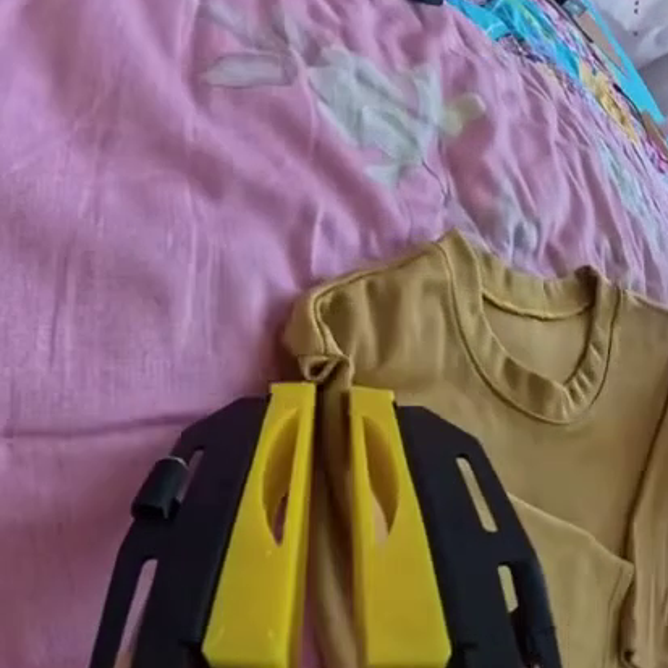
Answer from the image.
**Check whether pixel (474,117) lies at a greater depth than pixel (521,0). Return JSON.**
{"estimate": false}

**What's the distance from my viewpoint to pixel (190,578) in millimetres? Return JSON.**
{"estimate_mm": 66}

**Looking at this photo, what's the depth of pixel (159,261) in millimetres? Return JSON.**
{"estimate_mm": 175}

